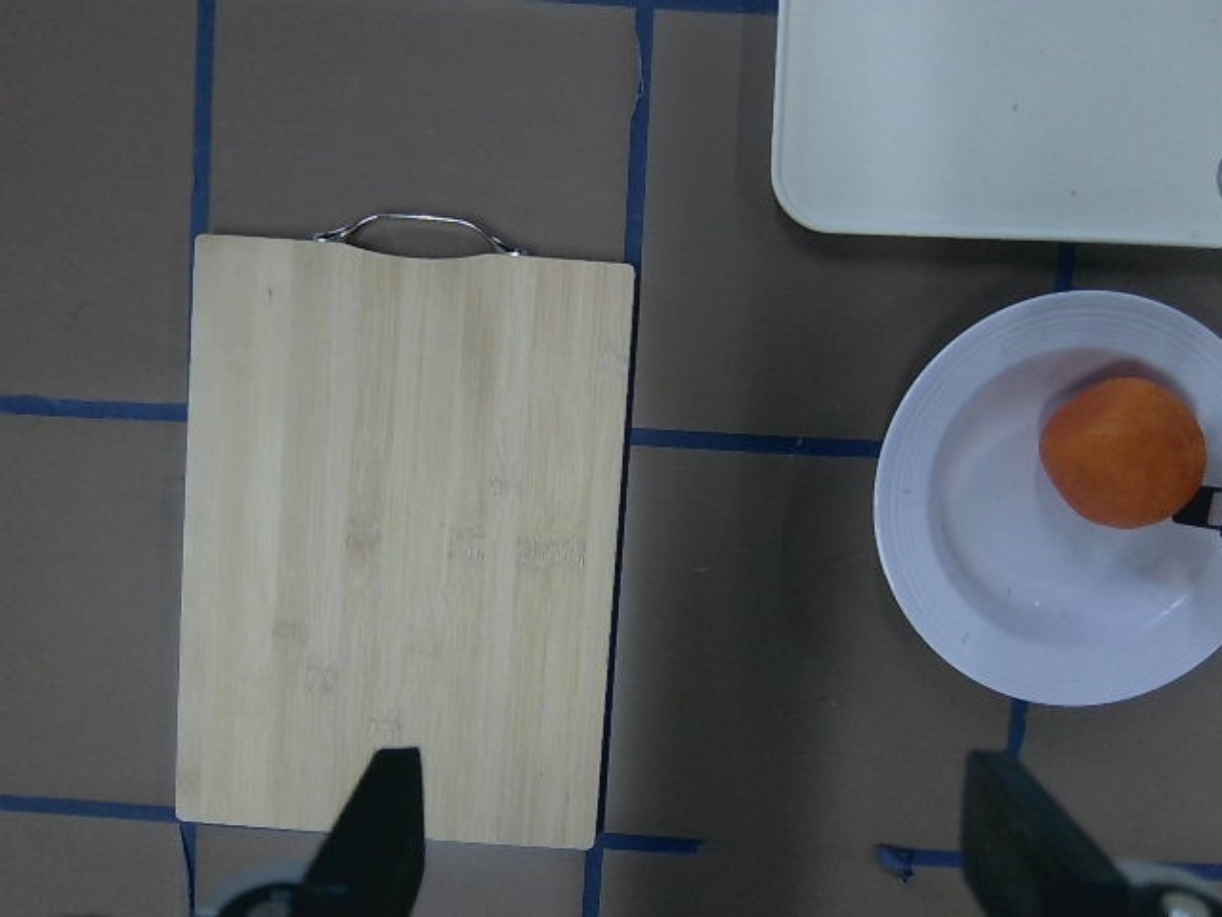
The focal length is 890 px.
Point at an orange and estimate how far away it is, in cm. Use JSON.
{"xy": [1121, 447], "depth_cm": 44.4}
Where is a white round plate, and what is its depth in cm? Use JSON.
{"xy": [1054, 606], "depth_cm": 50.0}
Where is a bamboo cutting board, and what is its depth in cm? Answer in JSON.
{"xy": [405, 425], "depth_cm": 49.6}
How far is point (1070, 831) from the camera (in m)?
0.120
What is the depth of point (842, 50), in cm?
48.2
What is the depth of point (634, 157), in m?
0.490
